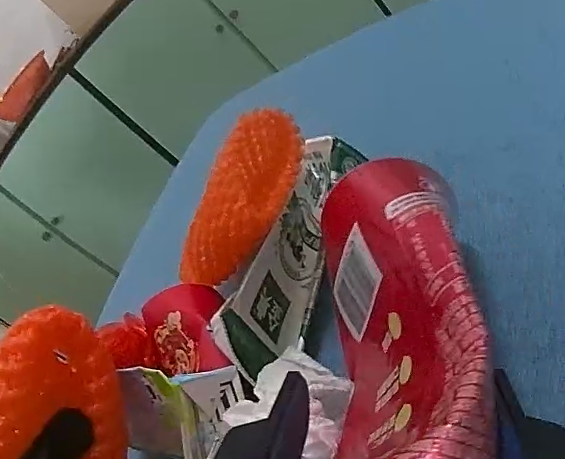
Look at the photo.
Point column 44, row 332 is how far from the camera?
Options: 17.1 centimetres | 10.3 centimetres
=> 17.1 centimetres
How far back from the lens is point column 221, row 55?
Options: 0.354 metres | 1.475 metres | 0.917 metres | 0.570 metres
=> 1.475 metres
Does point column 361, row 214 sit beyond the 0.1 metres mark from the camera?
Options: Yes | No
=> Yes
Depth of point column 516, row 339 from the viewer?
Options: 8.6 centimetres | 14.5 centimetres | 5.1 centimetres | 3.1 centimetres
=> 14.5 centimetres
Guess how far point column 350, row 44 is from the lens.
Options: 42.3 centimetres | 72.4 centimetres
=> 42.3 centimetres
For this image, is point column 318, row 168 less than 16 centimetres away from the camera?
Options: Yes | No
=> No
